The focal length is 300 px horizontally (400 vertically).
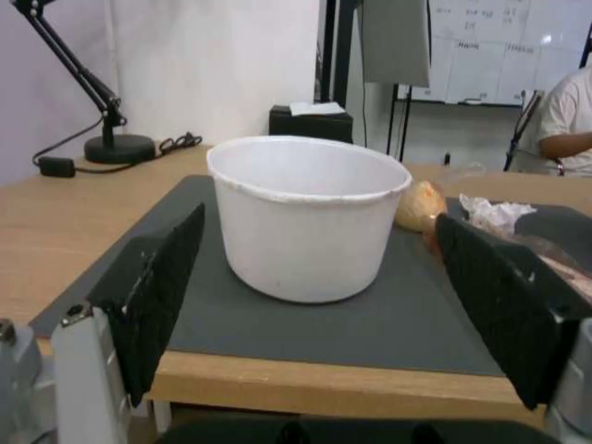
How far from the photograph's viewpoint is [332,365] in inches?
8.98

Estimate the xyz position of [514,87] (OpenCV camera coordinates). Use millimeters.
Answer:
(1897, -874, 2524)

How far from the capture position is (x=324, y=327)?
10.17 inches

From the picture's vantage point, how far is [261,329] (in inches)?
9.94

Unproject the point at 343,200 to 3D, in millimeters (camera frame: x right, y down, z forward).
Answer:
(37, -13, 233)

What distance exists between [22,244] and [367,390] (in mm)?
394

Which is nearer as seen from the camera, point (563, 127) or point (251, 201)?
point (251, 201)

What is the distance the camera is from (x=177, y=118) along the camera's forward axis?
0.804 m

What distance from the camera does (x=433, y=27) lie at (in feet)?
7.963

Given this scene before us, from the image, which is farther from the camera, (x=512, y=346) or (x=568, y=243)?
(x=568, y=243)

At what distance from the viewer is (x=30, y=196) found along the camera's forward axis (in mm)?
446

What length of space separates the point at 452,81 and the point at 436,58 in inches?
8.12

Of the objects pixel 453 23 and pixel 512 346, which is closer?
pixel 512 346

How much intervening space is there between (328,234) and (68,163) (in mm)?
512

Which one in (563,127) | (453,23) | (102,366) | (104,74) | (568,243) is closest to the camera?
(102,366)

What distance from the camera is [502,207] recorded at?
1.416 ft

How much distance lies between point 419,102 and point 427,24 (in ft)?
3.859

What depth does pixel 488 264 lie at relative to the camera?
0.294 feet

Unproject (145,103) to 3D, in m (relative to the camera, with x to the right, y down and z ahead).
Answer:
(-0.408, -0.241, 0.796)

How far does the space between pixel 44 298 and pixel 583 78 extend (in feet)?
7.773

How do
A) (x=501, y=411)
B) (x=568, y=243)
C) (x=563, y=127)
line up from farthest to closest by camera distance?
(x=563, y=127) → (x=568, y=243) → (x=501, y=411)

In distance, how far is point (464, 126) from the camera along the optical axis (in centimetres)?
275.7

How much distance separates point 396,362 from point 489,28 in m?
2.957
